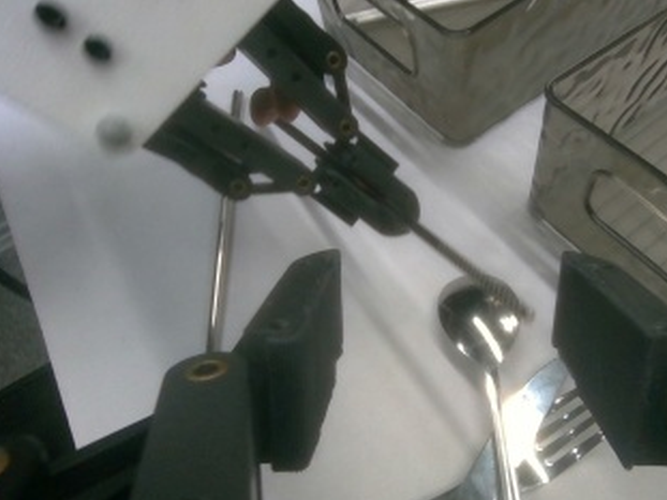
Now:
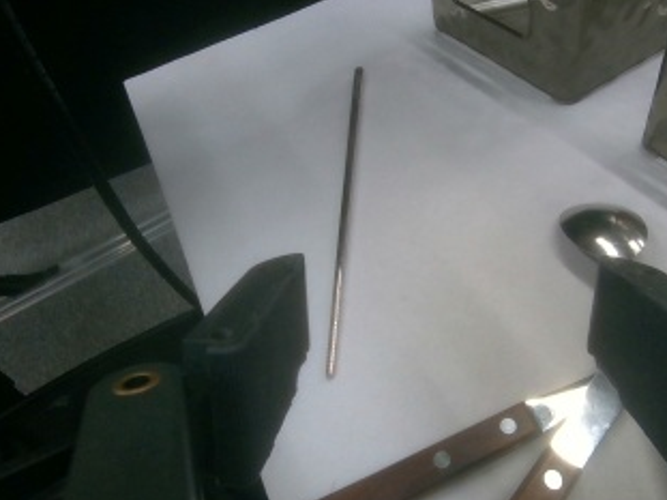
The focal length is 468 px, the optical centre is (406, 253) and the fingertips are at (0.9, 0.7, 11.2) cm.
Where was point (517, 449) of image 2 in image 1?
out of view
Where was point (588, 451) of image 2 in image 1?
out of view
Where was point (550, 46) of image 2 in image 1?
[435, 90]
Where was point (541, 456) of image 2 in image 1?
out of view
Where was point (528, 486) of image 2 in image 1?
out of view
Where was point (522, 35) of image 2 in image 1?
[409, 71]
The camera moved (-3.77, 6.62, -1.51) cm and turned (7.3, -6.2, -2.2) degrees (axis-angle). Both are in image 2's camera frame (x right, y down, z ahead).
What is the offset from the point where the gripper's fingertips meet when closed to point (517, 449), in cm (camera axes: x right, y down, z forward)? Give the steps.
Match in image 1: out of view, so can't triangulate
Estimated depth ≈ 17.0 cm
Right of the camera = (x − centre x) × depth / focal length = (517 − 406) × 17.0 / 468 = 4.0 cm
Down from the camera = (y − centre y) × depth / focal length = (449 − 253) × 17.0 / 468 = 7.1 cm
Offset = (right, down, depth) − fingertips = (4.0, 7.1, 17.0) − (0.9, 0.7, 11.2) = (3.1, 6.4, 5.8) cm
Between the fingers? no
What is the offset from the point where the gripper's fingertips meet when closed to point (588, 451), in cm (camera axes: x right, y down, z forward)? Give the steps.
Match in image 1: out of view, so can't triangulate
Estimated depth ≈ 16.1 cm
Right of the camera = (x − centre x) × depth / focal length = (588 − 406) × 16.1 / 468 = 6.3 cm
Down from the camera = (y − centre y) × depth / focal length = (451 − 253) × 16.1 / 468 = 6.8 cm
Offset = (right, down, depth) − fingertips = (6.3, 6.8, 16.1) − (0.9, 0.7, 11.2) = (5.4, 6.1, 4.9) cm
Between the fingers? no
